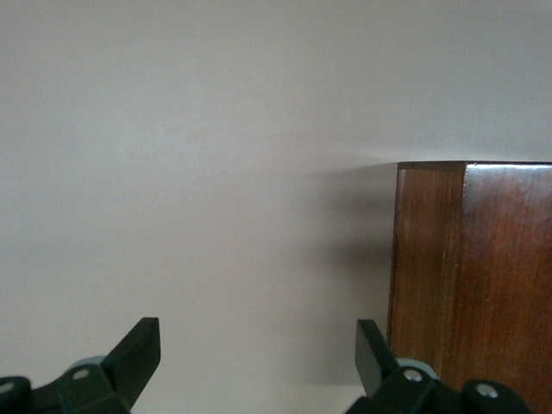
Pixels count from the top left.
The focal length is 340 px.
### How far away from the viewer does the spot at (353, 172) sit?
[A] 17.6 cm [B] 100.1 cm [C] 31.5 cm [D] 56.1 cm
[D] 56.1 cm

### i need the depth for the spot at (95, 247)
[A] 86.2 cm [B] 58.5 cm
[B] 58.5 cm

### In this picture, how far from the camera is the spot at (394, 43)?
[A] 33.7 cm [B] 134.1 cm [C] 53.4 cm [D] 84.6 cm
[C] 53.4 cm

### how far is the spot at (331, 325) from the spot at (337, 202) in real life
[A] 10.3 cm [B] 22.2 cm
[B] 22.2 cm

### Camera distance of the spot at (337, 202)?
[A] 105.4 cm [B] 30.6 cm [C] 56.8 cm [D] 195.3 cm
[C] 56.8 cm

